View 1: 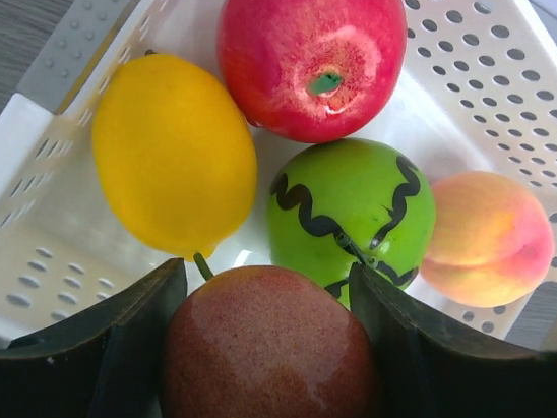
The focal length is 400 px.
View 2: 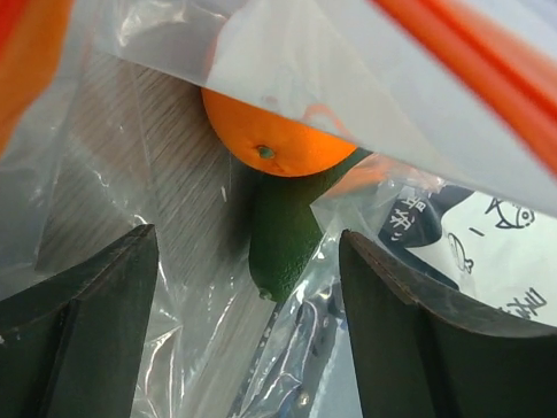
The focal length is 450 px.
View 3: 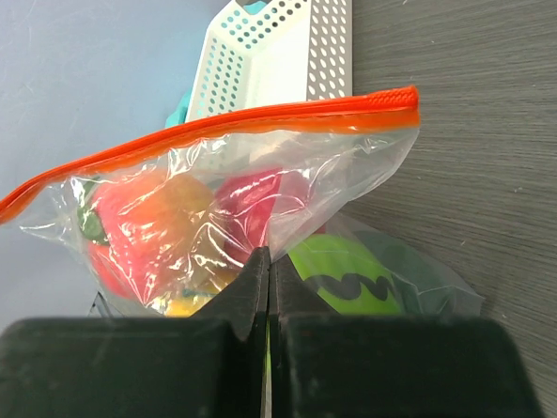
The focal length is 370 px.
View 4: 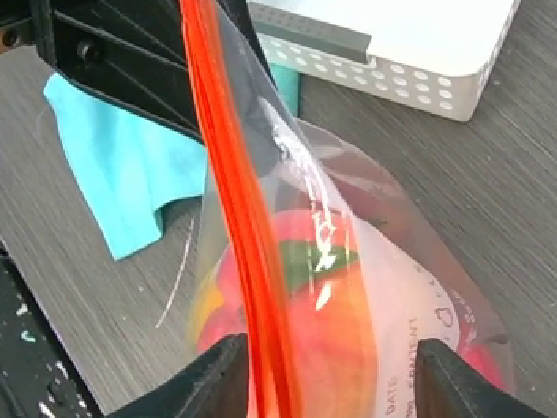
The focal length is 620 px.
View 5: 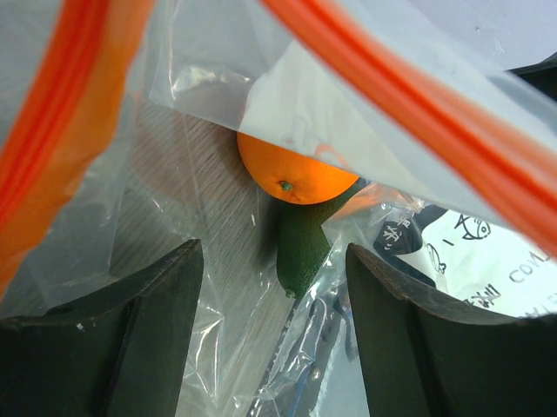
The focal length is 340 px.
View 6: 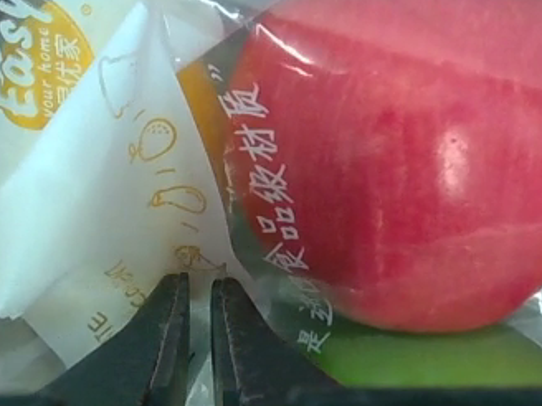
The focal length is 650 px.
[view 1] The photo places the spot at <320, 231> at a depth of 16 cm.
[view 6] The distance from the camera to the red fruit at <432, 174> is 12 cm.
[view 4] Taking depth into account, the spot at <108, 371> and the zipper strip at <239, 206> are 30 cm apart.
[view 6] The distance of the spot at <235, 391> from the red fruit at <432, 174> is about 5 cm.
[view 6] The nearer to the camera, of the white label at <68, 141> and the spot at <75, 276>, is the white label at <68, 141>.
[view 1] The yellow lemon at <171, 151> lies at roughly 14 cm from the camera.
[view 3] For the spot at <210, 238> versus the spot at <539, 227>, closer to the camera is the spot at <210, 238>.
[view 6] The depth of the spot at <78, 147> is 12 cm.
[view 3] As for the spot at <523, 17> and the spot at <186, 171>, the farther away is the spot at <523, 17>.
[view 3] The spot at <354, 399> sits 3 cm from the camera.
